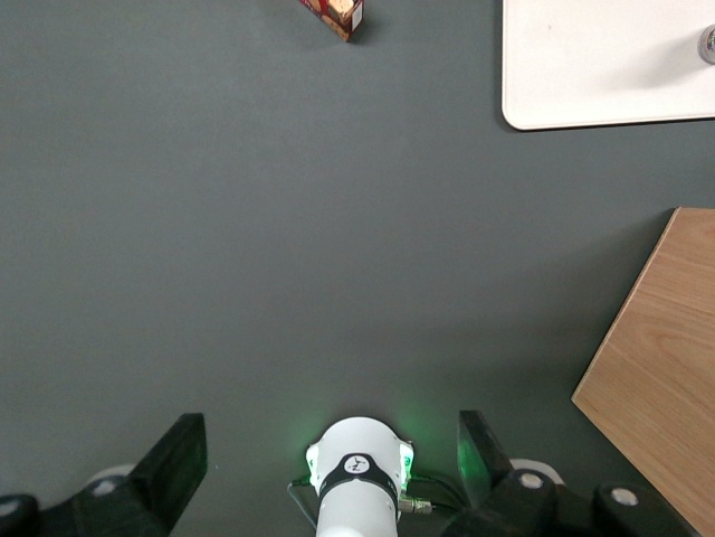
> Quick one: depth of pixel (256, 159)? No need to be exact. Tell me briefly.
64 cm.
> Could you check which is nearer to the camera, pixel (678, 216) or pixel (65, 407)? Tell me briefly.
It looks like pixel (678, 216) is nearer.
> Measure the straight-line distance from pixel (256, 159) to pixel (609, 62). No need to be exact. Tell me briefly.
Straight line: 52 cm.
